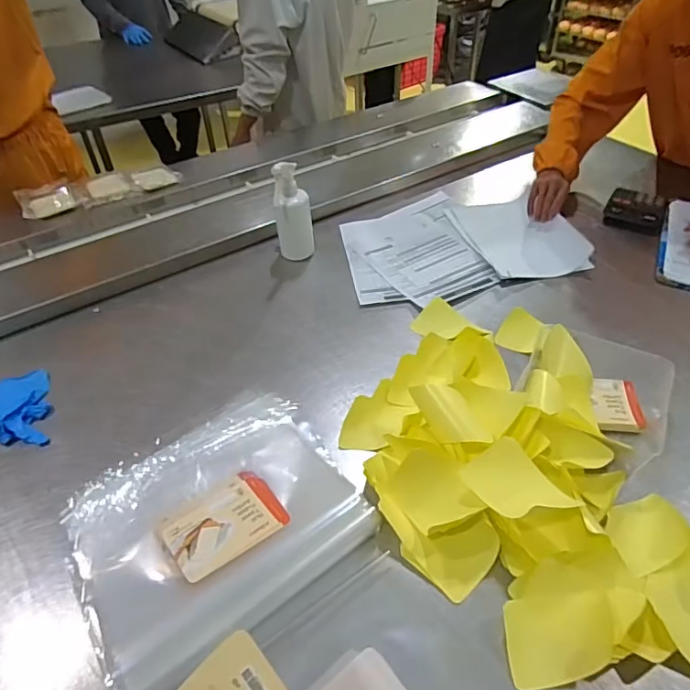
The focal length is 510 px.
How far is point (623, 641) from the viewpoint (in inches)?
20.94

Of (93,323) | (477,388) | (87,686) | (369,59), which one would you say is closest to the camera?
(87,686)

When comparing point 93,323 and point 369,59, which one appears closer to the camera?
point 93,323

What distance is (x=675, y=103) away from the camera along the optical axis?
1169mm

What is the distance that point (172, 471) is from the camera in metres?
0.684

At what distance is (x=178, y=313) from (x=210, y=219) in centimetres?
36.3

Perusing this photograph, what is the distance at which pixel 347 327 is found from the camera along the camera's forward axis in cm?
95.2

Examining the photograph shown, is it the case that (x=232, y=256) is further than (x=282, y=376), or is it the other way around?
(x=232, y=256)

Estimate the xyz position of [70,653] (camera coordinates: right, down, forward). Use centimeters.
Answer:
(-29.8, 33.5, 55.7)

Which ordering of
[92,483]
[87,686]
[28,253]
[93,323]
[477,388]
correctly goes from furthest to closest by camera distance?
1. [28,253]
2. [93,323]
3. [477,388]
4. [92,483]
5. [87,686]

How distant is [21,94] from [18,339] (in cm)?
82.9

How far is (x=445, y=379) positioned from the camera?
79.7cm

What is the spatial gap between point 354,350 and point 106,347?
0.440 meters

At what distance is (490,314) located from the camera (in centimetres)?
96.7

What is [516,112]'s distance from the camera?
149.2 centimetres

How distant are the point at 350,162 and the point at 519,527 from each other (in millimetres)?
1030

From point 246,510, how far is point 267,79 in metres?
1.321

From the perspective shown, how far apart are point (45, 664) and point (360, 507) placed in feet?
1.240

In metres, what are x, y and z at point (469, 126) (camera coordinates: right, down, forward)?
(0.352, -0.615, 1.445)

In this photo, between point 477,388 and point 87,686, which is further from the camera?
point 477,388

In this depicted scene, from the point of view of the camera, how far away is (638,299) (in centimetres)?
95.6

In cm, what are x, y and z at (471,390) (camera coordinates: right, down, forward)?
(19.0, 6.8, 76.9)

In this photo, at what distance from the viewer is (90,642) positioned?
1.855ft
